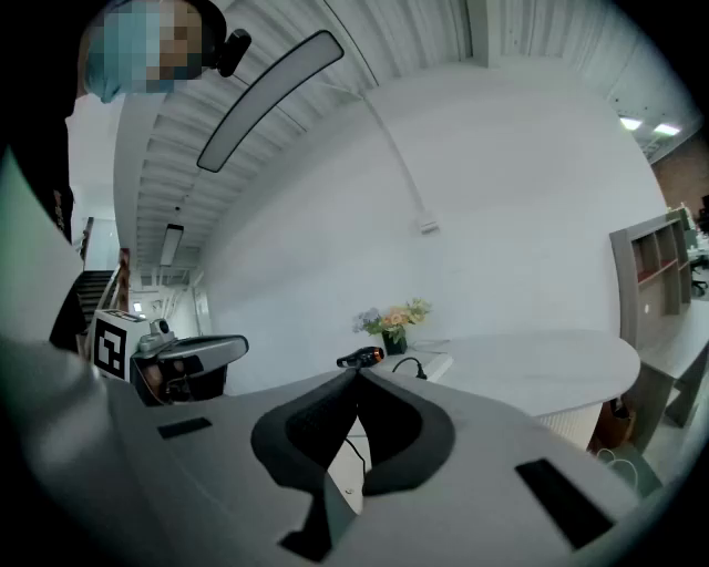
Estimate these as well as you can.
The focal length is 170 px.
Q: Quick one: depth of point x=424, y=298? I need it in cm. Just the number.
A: 81.4
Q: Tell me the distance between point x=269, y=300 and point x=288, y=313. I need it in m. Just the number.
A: 0.266
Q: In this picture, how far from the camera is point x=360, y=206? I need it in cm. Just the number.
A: 96.0
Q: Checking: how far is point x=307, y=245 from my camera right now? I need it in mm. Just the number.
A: 1150
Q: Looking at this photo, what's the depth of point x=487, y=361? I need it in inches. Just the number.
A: 18.3
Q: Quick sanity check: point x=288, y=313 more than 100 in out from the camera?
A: no
